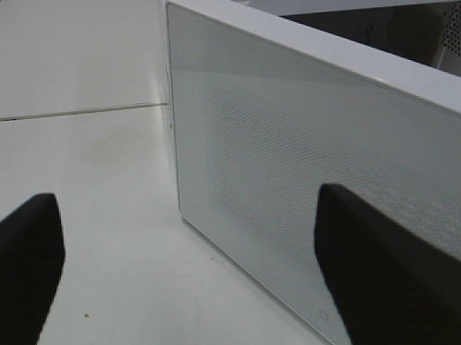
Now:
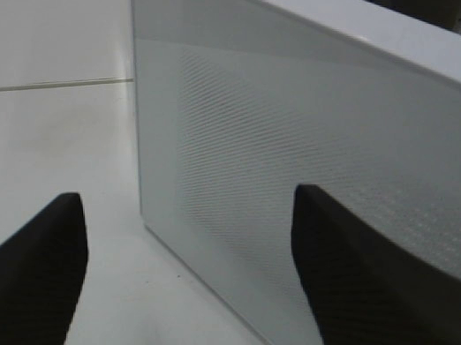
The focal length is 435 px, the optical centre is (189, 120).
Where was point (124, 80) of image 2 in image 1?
[159, 104]
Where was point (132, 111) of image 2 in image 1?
[167, 129]
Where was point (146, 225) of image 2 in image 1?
[183, 220]
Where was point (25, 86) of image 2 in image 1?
[76, 111]
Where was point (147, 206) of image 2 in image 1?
[184, 202]
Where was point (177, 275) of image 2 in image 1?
[211, 258]
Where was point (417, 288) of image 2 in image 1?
on the gripper
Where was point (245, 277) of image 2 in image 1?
[264, 251]
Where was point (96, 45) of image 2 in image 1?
[134, 75]
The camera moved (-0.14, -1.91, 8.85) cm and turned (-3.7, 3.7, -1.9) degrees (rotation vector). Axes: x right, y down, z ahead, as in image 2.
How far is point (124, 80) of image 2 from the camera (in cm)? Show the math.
In image 1: (159, 104)
Lens distortion: small
Without the rotation = (159, 104) rotated by (3.7, -3.7, 1.9) degrees = (131, 74)
Parallax in x = 131 − 124 = 7 px, too small to triangulate
Depth ≈ 59.9 cm
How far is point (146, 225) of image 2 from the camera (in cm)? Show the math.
In image 1: (183, 220)
Lens distortion: small
Without the rotation = (183, 220) rotated by (3.7, -3.7, 1.9) degrees = (152, 190)
Parallax in y = 190 − 225 = -35 px
Pixels from centre = 190 − 120 = 70 px
Depth = (focal length × move down − pixels from centre × move ahead) ÷ parallax = (435 × (-1.91) − 70 × 8.85) ÷ (-35) = (-830.85 − 619.5) ÷ (-35) = -1450.35 ÷ (-35) = 41.4 cm
